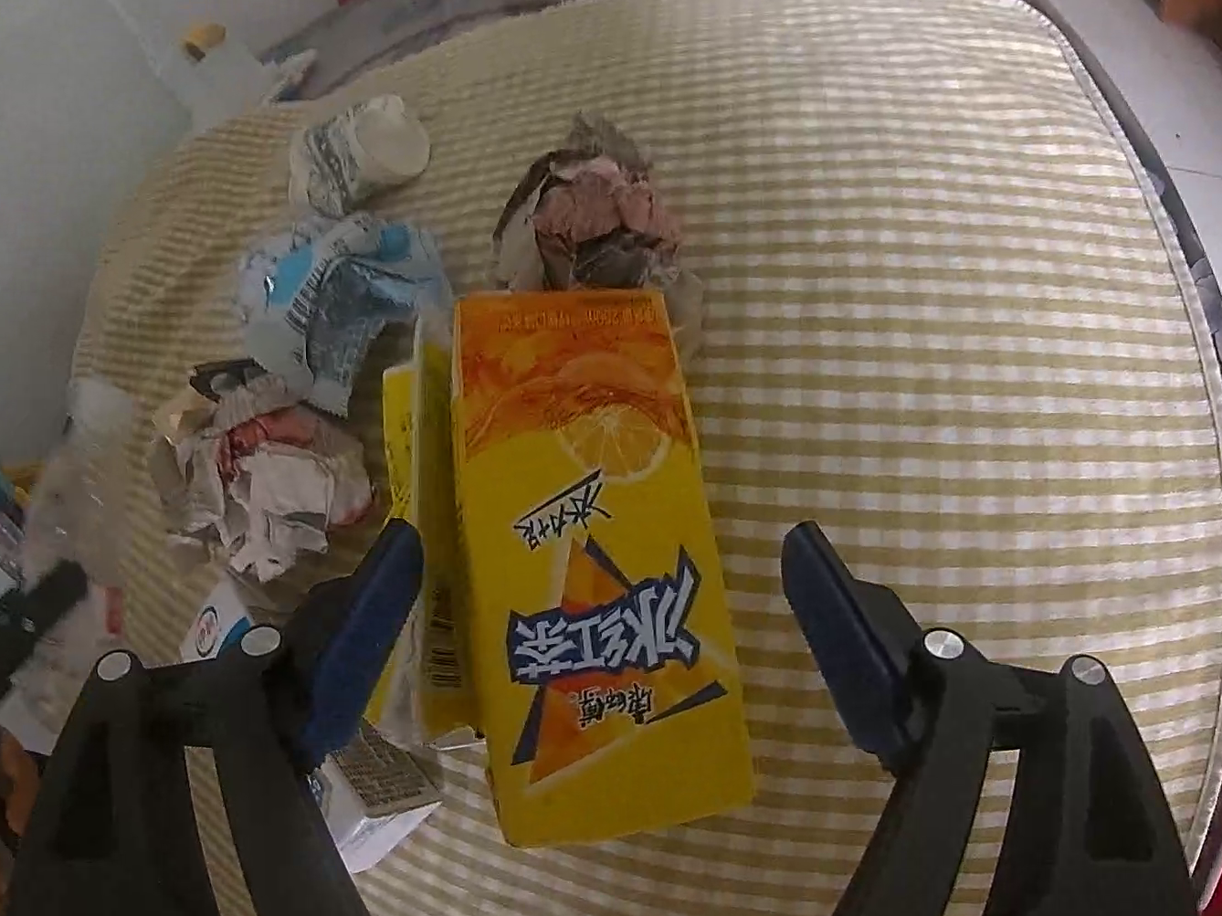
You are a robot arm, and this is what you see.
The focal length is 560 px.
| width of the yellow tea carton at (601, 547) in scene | 2 in |
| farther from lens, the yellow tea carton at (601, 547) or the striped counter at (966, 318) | the striped counter |
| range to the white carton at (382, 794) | 5 in |
